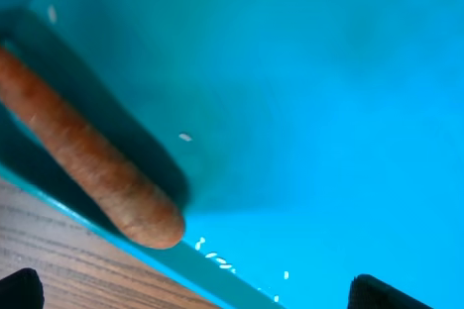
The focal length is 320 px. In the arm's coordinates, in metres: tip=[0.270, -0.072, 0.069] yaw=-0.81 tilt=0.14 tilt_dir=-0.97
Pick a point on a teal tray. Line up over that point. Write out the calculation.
Teal tray: pixel (308, 108)
Going straight down, the gripper lands at: (173, 169)
Offset right in the picture ≈ 0.066 m
Offset up in the picture ≈ 0.030 m
Picture right, in the arm's axes = (cos(yaw), sin(yaw)) = (cos(-0.81), sin(-0.81)) = (0.689, -0.724)
Picture up, in the arm's axes = (-sin(yaw), cos(yaw)) = (0.724, 0.689)
Move = offset right · picture right + offset up · picture up = 0.066 · (0.689, -0.724) + 0.030 · (0.724, 0.689) = (0.067, -0.027) m
Target = tip + move = (0.270, -0.072) + (0.067, -0.027) = (0.337, -0.099) m
Length of the move = √(0.067² + (-0.027)²) = 0.072 m
Already lined up (within 0.02 m)? 0.072 ≥ 0.02, so no
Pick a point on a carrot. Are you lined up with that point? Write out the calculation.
Carrot: pixel (141, 211)
Going straight down, the gripper lands at: (173, 169)
Offset right in the picture ≈ -0.016 m
Offset up in the picture ≈ -0.007 m
Picture right, in the arm's axes = (cos(yaw), sin(yaw)) = (cos(-0.81), sin(-0.81)) = (0.689, -0.724)
Picture up, in the arm's axes = (-sin(yaw), cos(yaw)) = (0.724, 0.689)
Move = offset right · picture right + offset up · picture up = -0.016 · (0.689, -0.724) + (-0.007) · (0.724, 0.689) = (-0.016, 0.007) m
Target = tip + move = (0.270, -0.072) + (-0.016, 0.007) = (0.254, -0.065) m
Length of the move = √((-0.016)² + 0.007²) = 0.017 m
Lined up (within 0.02 m)? 0.017 < 0.02, so yes
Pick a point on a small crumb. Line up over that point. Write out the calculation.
Small crumb: pixel (51, 8)
Going straight down, the gripper lands at: (173, 169)
Offset right in the picture ≈ -0.046 m
Offset up in the picture ≈ 0.072 m
Picture right, in the arm's axes = (cos(yaw), sin(yaw)) = (cos(-0.81), sin(-0.81)) = (0.689, -0.724)
Picture up, in the arm's axes = (-sin(yaw), cos(yaw)) = (0.724, 0.689)
Move = offset right · picture right + offset up · picture up = -0.046 · (0.689, -0.724) + 0.072 · (0.724, 0.689) = (0.020, 0.083) m
Target = tip + move = (0.270, -0.072) + (0.020, 0.083) = (0.290, 0.011) m
Length of the move = √(0.020² + 0.083²) = 0.085 m
Already lined up (within 0.02 m)? 0.085 ≥ 0.02, so no
